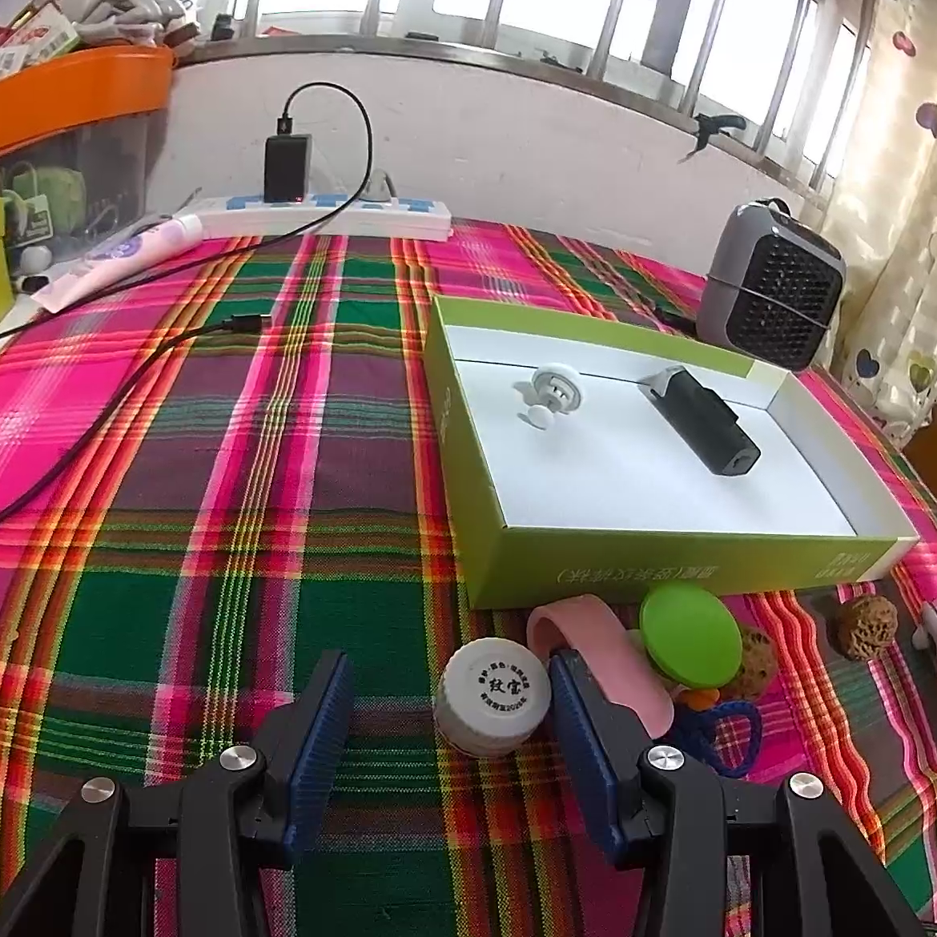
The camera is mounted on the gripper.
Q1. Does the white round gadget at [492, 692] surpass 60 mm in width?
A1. no

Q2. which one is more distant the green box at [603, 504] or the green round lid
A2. the green box

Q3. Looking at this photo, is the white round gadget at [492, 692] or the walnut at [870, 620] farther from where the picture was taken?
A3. the walnut

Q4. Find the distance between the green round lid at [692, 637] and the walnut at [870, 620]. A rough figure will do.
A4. 110 mm

